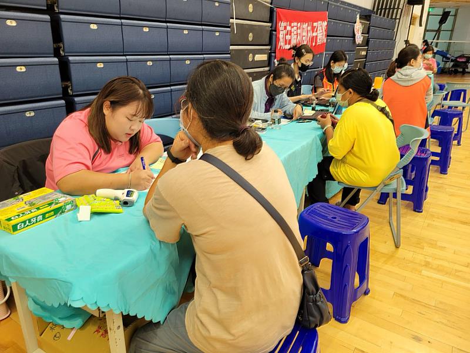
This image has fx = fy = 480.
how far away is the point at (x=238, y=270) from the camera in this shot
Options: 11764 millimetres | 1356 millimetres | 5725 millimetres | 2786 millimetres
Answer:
1356 millimetres
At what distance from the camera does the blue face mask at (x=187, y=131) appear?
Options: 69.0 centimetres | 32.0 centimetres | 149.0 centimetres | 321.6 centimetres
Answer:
149.0 centimetres
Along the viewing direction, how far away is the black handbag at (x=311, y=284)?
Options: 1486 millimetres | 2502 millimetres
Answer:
1486 millimetres
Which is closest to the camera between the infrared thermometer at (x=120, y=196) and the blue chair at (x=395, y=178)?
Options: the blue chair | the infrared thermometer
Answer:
the infrared thermometer
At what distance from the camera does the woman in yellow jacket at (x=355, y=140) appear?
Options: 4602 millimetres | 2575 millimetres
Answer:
2575 millimetres
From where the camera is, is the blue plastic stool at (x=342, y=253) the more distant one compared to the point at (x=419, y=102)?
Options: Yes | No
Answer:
No
